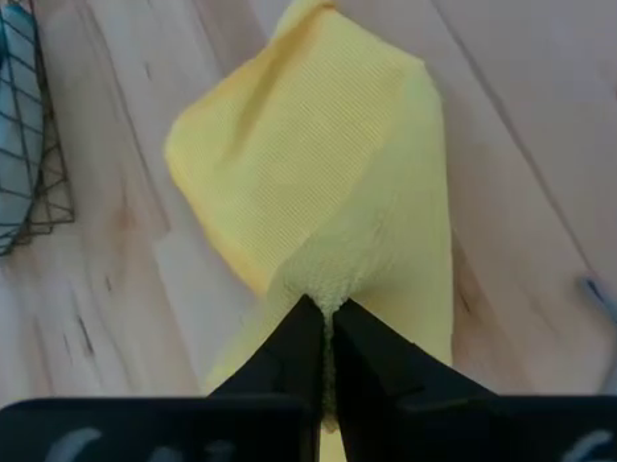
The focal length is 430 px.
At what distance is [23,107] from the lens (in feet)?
0.957

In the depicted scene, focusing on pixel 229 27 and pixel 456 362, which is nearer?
pixel 456 362

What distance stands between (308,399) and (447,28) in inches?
8.69

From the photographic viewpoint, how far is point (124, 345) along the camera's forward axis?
0.934 ft

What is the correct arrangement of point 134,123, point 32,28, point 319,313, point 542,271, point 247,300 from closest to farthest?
point 319,313, point 542,271, point 247,300, point 134,123, point 32,28

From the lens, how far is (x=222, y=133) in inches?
9.80

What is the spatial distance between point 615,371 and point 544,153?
10.0 centimetres

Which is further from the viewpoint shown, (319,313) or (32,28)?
(32,28)

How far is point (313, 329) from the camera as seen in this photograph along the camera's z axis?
0.082 metres

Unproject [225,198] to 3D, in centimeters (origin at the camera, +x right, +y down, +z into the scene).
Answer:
(-4.9, -1.9, 24.6)

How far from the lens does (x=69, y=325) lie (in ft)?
0.999

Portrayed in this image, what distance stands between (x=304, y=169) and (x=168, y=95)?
0.122 meters

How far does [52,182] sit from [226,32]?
178mm

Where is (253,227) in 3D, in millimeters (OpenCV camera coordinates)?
(-32, -2, 240)

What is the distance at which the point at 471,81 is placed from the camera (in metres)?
0.219

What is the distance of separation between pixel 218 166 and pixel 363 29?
10.9 centimetres

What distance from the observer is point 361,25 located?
0.241 m

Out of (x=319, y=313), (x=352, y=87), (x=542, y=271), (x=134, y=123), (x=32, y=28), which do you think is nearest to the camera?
(x=319, y=313)

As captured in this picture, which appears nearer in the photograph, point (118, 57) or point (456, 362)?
point (456, 362)

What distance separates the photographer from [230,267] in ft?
0.852

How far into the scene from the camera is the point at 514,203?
0.208 metres

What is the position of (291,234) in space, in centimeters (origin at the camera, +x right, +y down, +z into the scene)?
(-1.0, 0.2, 23.3)

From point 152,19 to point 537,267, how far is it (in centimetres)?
28.8
